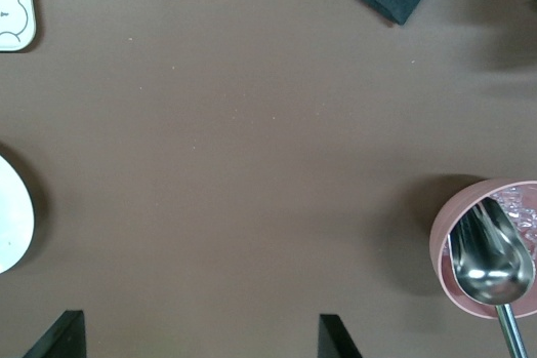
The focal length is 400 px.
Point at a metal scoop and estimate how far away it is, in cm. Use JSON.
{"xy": [493, 268], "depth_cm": 52.9}
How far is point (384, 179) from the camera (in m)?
0.569
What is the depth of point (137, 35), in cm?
51.2
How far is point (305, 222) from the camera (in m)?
0.591
